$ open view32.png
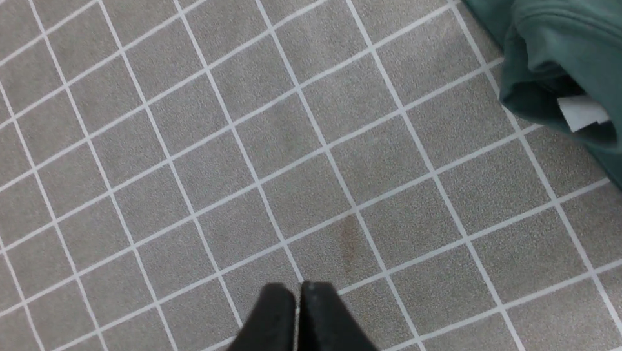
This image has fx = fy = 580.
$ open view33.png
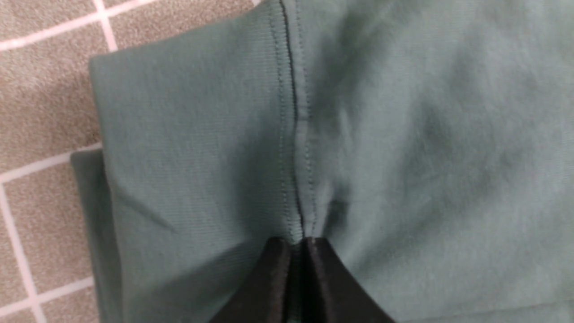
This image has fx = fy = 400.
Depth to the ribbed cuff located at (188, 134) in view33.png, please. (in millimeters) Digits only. 114
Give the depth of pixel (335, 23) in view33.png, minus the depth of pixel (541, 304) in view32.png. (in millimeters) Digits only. -187
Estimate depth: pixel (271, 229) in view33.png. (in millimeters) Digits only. 113
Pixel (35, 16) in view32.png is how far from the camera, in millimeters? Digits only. 392
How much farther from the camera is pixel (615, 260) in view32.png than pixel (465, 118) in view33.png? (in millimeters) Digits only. 180
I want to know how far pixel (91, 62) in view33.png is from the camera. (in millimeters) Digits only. 114
